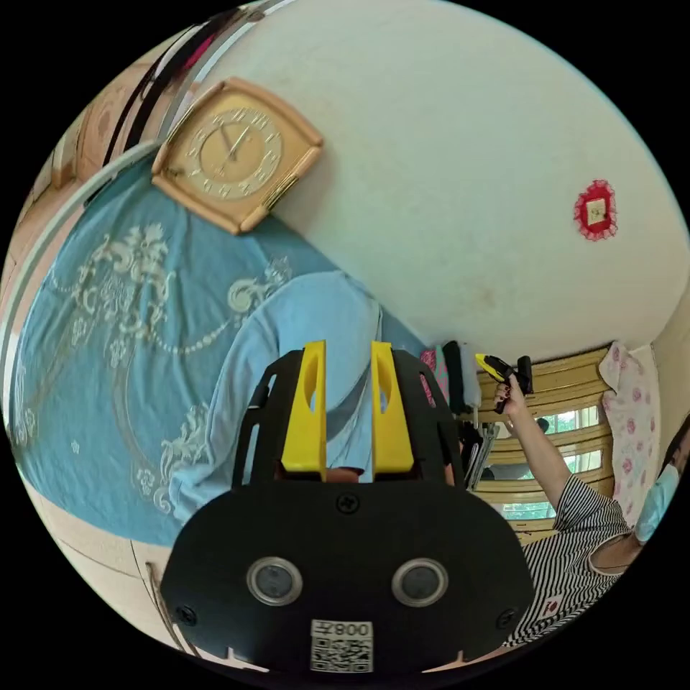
Q1. What's the depth of the point at (300, 518) in this frame, in m? Round it. Number only.
A1. 0.04

Q2. How far away from the viewer does the point at (216, 400) sit, in m? Round it. Number only.
A2. 0.34

Q3. Given the point at (443, 377) and the point at (359, 494), return the one closer to the camera.
A3. point at (359, 494)

Q4. closest to cam between the point at (228, 373) and the point at (282, 525)?
A4. point at (282, 525)

Q5. How much distance separates the camera from the point at (445, 502), in m? Round it. Number only.
A5. 0.05

